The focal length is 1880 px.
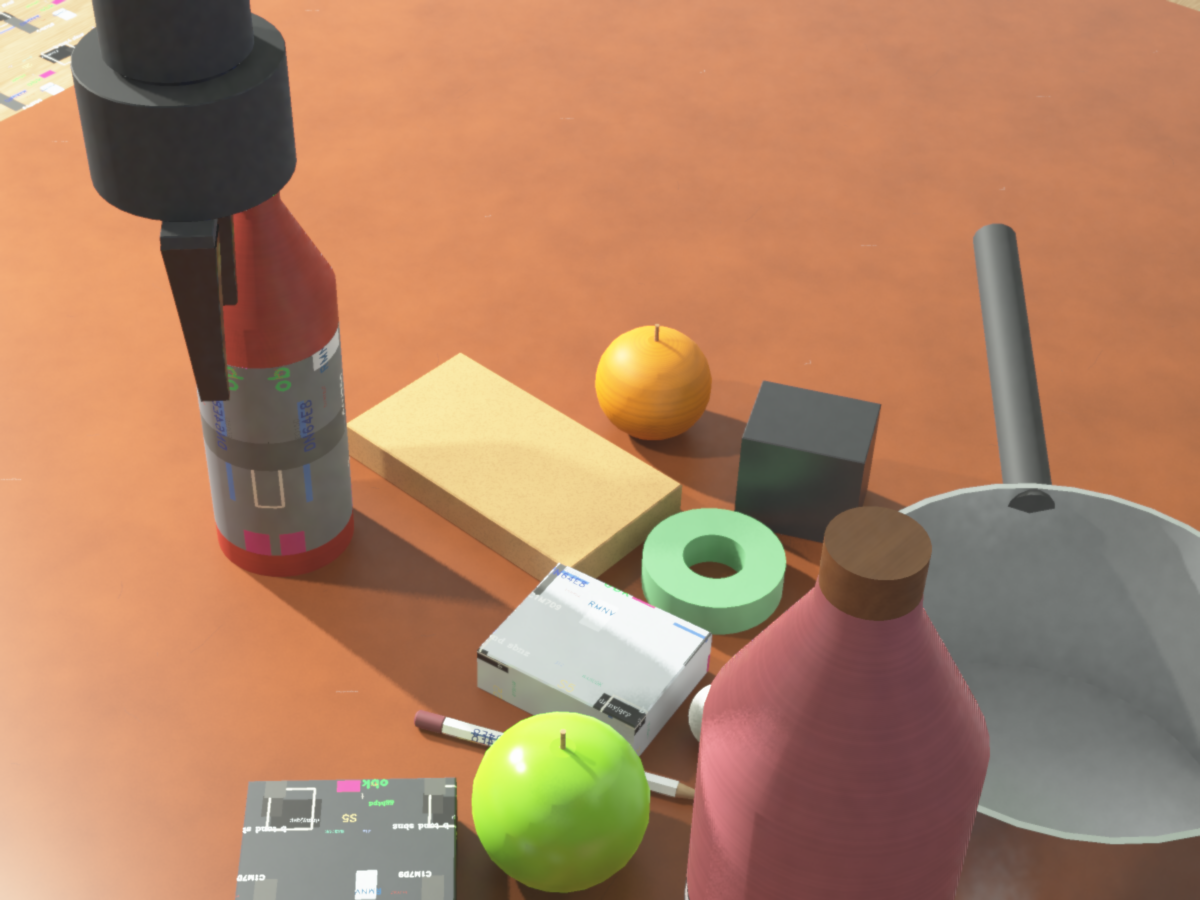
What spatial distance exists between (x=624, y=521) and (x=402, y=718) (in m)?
0.16

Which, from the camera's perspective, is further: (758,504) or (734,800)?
(758,504)

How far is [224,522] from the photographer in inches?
36.94

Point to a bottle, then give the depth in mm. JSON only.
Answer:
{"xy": [280, 406], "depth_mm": 877}

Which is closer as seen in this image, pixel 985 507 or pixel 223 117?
pixel 223 117

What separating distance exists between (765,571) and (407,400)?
0.22 meters

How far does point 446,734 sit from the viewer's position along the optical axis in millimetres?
871

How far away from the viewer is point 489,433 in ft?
3.29

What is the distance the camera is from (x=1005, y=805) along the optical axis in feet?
2.77

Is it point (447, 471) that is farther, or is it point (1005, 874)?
point (447, 471)

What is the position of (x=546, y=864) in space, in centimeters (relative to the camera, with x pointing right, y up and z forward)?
(-2.2, -16.9, 76.9)

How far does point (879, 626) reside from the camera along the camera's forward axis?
1.724ft

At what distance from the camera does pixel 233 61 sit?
654mm

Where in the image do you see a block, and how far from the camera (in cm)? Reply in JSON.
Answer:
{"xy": [804, 459], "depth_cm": 94.6}

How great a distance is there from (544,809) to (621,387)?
0.30 metres

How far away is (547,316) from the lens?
1121 mm

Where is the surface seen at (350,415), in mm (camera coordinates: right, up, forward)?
(-139, 19, 1045)

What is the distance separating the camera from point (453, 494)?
3.172 ft

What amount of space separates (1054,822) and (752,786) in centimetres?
33.5
